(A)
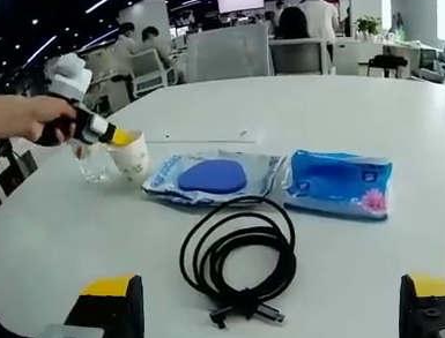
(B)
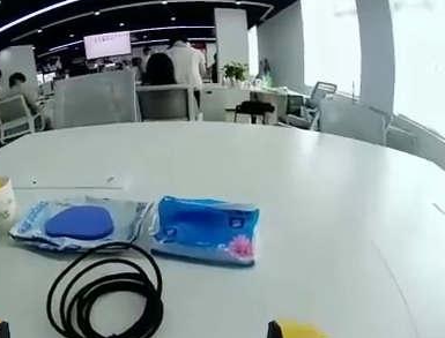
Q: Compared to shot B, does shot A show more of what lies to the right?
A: no
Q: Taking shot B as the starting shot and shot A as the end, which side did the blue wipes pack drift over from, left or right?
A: left
